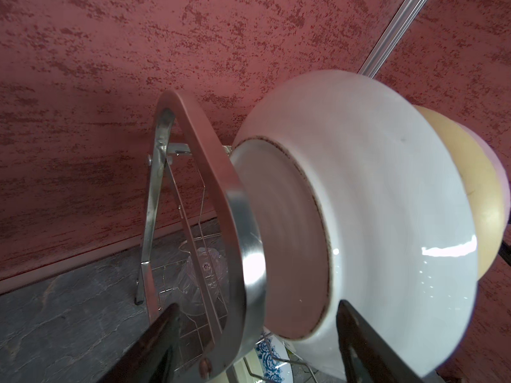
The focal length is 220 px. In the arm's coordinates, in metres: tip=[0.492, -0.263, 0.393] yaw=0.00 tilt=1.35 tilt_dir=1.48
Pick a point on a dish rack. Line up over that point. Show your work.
Dish rack: at (234, 325)
Spot straight below the gripper: (256, 315)
Offset right in the picture ~ -0.007 m
Offset up in the picture ~ -0.002 m
Picture right, in the arm's axes = (cos(yaw), sin(yaw)) = (cos(0.00), sin(0.00)) = (1.000, 0.000)
Picture up, in the arm's axes = (-sin(yaw), cos(yaw)) = (0.000, 1.000)
Move = offset right * picture right + offset up * picture up = -0.007 * (1.000, 0.000) + (-0.002) * (0.000, 1.000) = (-0.007, -0.002) m
Goal = tip + move = (0.492, -0.263) + (-0.007, -0.002) = (0.485, -0.265) m
Length of the move = sqrt((-0.007)**2 + (-0.002)**2) = 0.007 m
Lined up already (within 0.02 m)? 0.007 < 0.02, so yes
